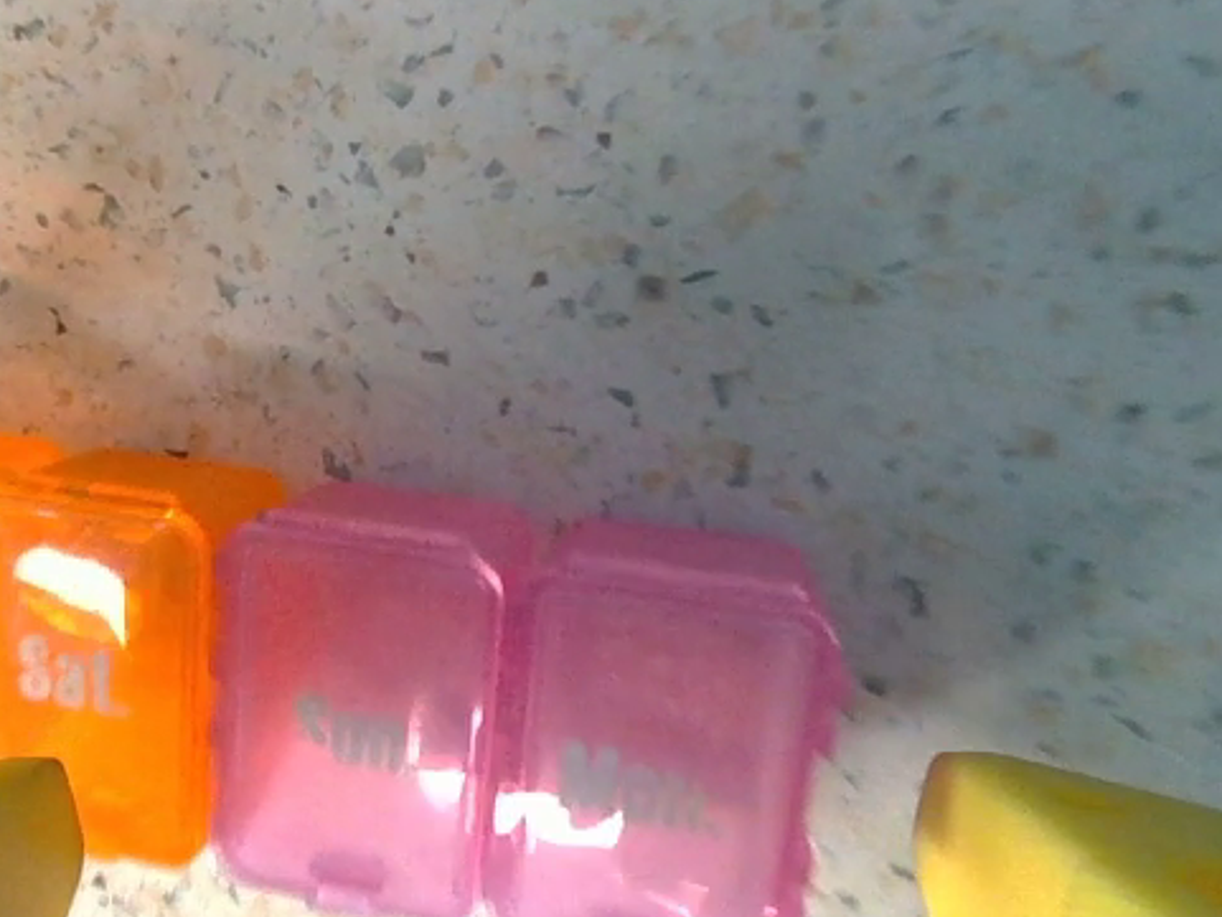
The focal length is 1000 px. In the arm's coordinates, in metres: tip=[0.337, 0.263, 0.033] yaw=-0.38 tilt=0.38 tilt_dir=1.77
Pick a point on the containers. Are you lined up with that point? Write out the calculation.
Containers: pixel (400, 735)
Going straight down, the gripper lands at: (493, 806)
Gap right in the image ≈ -0.008 m
Gap up in the image ≈ 0.007 m
Image right, in the arm's axes = (cos(yaw), sin(yaw)) = (cos(-0.38), sin(-0.38)) = (0.929, -0.371)
Image up, in the arm's axes = (-sin(yaw), cos(yaw)) = (0.371, 0.929)
Move = gap right * image right + gap up * image up = -0.008 * (0.929, -0.371) + 0.007 * (0.371, 0.929) = (-0.005, 0.009) m
Target = tip + move = (0.337, 0.263) + (-0.005, 0.009) = (0.332, 0.272) m
Distance to move = sqrt((-0.005)^2 + 0.009^2) = 0.010 m
Lined up (within 0.02 m)? 0.010 < 0.02, so yes
